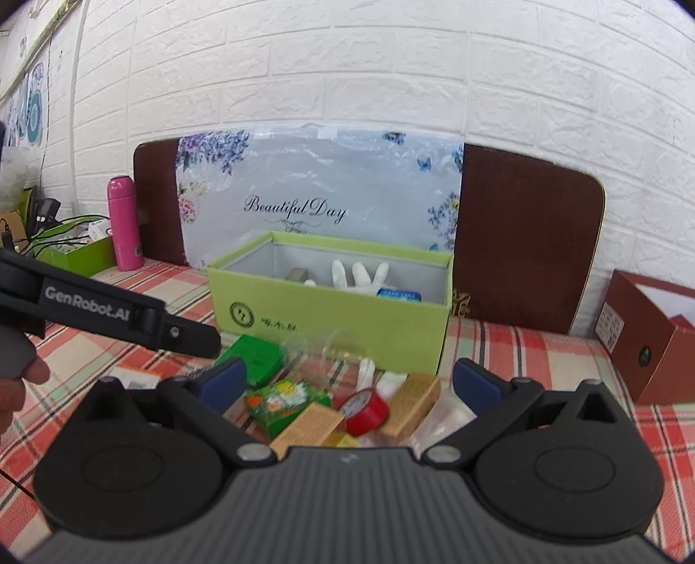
distance from camera to the brown board @ x=526, y=234	382mm
distance from camera to the point at x=240, y=18	391mm
distance from camera to the point at x=271, y=369	312mm
distance from camera to the point at x=443, y=233	418mm
distance from camera to the point at x=369, y=171	417mm
distance from camera to the point at x=344, y=5	347mm
farther from viewpoint the point at x=221, y=228 vs the point at x=514, y=260	the point at x=221, y=228
